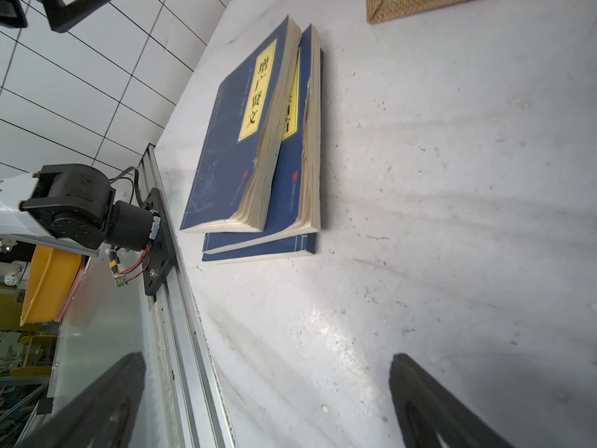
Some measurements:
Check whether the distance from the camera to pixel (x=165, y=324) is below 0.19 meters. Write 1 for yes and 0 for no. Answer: 0
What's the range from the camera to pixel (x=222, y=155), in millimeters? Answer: 246 millimeters.
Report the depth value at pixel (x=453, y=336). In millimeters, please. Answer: 123 millimeters.
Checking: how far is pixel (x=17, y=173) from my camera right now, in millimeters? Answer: 455 millimeters.
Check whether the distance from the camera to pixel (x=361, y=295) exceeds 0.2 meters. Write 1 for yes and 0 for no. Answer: 0
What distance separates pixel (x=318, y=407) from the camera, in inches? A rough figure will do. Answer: 6 inches.
